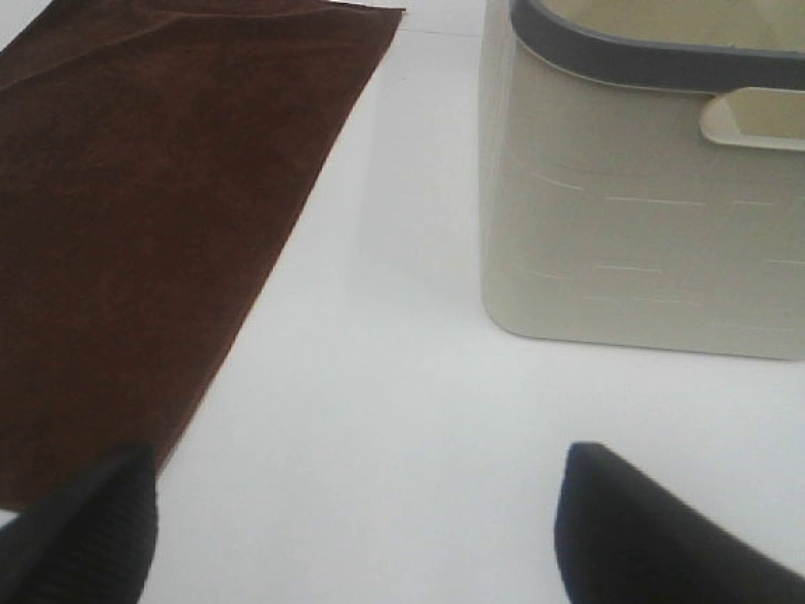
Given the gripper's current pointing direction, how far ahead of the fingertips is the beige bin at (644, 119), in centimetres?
That'd be 19.8 centimetres.
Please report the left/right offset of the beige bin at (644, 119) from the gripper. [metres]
Roughly 0.123 metres right for the beige bin at (644, 119).
